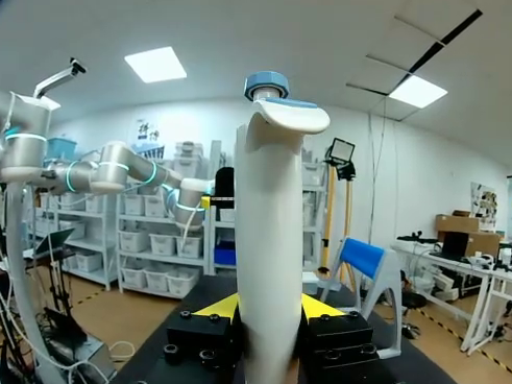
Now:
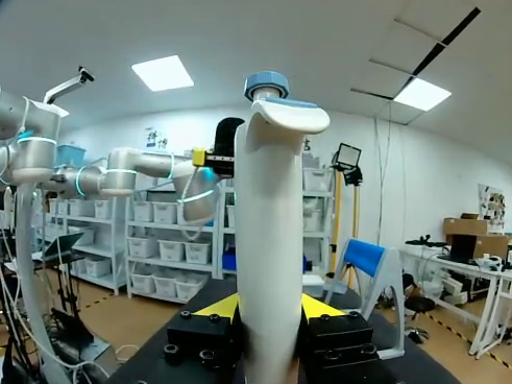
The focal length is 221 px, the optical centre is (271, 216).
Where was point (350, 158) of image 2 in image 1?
[344, 153]
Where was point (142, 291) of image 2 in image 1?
[133, 286]
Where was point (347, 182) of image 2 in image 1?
[340, 176]
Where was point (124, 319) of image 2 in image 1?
[116, 315]
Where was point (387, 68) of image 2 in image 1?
[384, 64]
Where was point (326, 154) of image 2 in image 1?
[320, 149]
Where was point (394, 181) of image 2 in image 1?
[387, 176]
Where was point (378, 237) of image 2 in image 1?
[369, 233]
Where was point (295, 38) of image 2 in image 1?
[292, 31]
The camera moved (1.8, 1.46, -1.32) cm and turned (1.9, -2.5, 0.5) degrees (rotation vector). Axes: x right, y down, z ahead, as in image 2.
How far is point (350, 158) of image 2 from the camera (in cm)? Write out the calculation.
In image 1: (344, 153)
Lens distortion: too large to triangulate
Estimated depth ≈ 205.5 cm
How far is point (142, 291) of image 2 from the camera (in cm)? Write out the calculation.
In image 1: (133, 286)
Lens distortion: too large to triangulate
Estimated depth ≈ 217.4 cm
